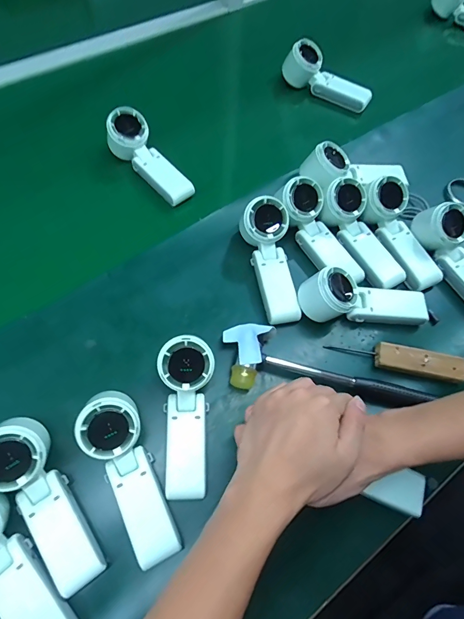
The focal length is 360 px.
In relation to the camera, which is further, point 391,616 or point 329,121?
point 329,121

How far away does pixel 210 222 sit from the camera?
0.52 meters

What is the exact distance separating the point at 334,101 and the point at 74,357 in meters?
0.62

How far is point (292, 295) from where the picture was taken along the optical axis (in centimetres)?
45.7

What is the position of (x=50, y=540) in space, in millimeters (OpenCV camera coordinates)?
(-167, 212, 320)

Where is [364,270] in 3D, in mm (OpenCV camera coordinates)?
(177, -52, 487)

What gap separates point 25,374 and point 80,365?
0.06 metres

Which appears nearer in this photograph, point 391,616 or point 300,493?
point 300,493

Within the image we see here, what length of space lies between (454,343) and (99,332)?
0.45 metres

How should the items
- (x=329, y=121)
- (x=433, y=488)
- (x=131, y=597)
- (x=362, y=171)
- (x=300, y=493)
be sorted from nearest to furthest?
(x=300, y=493)
(x=131, y=597)
(x=433, y=488)
(x=362, y=171)
(x=329, y=121)

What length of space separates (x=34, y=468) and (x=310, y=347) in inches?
12.74

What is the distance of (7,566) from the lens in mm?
309

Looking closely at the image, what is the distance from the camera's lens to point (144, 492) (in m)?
0.34

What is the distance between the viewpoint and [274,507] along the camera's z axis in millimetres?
271

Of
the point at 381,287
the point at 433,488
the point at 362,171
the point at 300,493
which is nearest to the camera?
the point at 300,493

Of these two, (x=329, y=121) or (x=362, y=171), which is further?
(x=329, y=121)

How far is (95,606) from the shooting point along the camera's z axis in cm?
31.7

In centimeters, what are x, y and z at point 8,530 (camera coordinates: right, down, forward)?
(-21.1, 20.9, 32.8)

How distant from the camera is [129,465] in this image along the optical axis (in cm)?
35.1

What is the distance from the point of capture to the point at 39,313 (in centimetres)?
44.4

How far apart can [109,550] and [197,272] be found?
32.7 centimetres

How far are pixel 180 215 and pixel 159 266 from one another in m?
0.10

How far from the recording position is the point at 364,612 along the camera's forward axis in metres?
0.42
